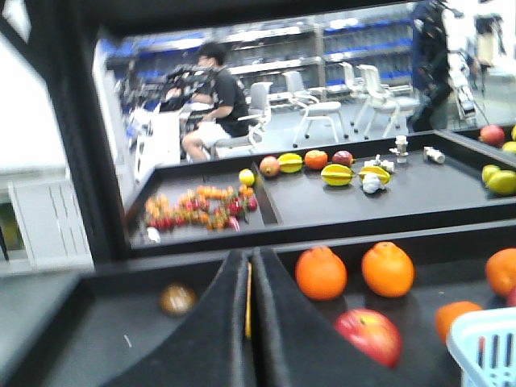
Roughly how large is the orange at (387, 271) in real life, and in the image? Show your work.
Physical size ≈ 9.5 cm
Edge pixels: (370, 288), (406, 253)
Size in pixels = √((406 − 370)² + (288 − 253)²) = 50 px
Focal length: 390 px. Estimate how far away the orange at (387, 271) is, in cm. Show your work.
Depth = focal length × physical size / size in pixels = 390 × 9.5 / 50 = 74.1 cm
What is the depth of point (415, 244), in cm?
85.7
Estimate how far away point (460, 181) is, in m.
1.34
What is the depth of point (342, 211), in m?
1.20
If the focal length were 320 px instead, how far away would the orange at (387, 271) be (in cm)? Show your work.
Depth = focal length × physical size / size in pixels = 320 × 9.5 / 50 = 60.8 cm
